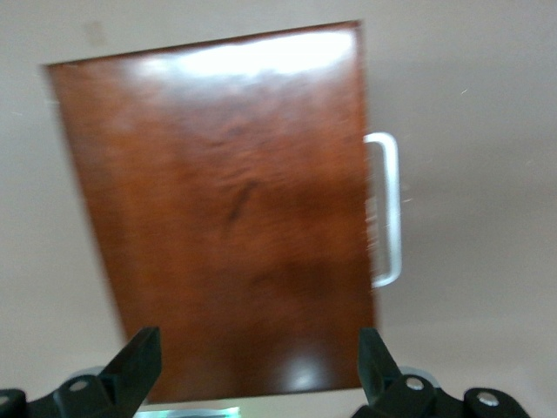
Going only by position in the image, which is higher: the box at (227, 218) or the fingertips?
The box at (227, 218).

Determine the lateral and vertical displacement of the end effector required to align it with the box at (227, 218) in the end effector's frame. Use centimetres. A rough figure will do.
Left by 4 cm, up by 5 cm.

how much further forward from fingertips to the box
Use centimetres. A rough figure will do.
About 14 cm.

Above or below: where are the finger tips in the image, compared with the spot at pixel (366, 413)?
Above.

